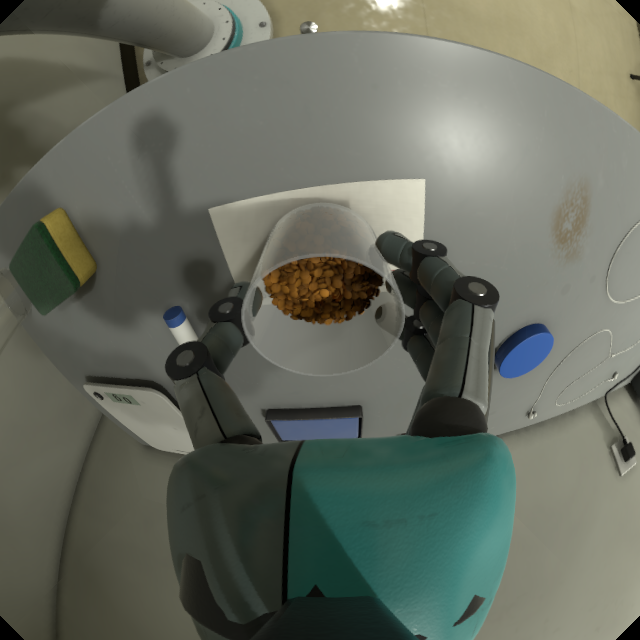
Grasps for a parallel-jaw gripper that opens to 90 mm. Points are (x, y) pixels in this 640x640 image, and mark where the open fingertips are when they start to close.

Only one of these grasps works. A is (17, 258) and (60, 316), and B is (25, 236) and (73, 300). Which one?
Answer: B

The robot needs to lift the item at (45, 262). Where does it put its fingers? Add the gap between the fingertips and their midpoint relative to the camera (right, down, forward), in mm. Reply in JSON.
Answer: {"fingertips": [[31, 222], [79, 297]], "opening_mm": 86, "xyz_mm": [-231, -51, 139]}

